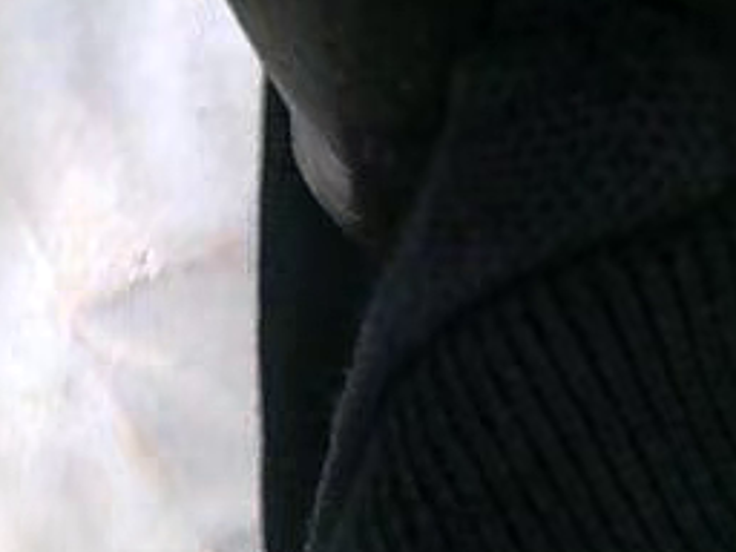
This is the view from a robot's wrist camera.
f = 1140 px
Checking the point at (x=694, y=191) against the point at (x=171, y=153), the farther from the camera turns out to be the point at (x=171, y=153).
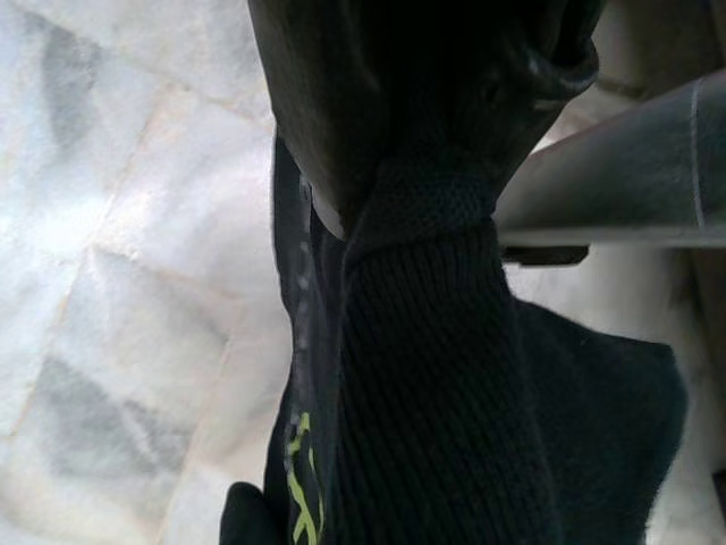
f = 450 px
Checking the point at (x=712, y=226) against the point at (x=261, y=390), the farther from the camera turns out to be the point at (x=261, y=390).
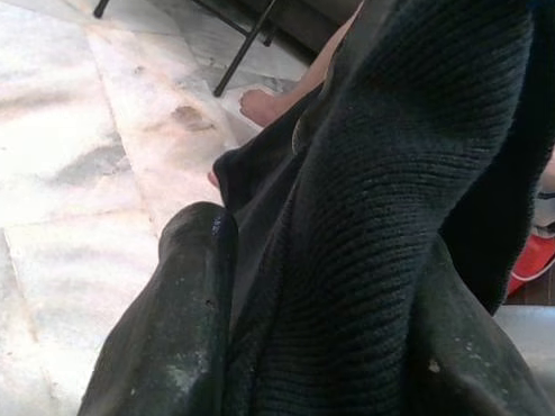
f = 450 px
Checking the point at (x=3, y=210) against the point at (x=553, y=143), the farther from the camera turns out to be the point at (x=3, y=210).
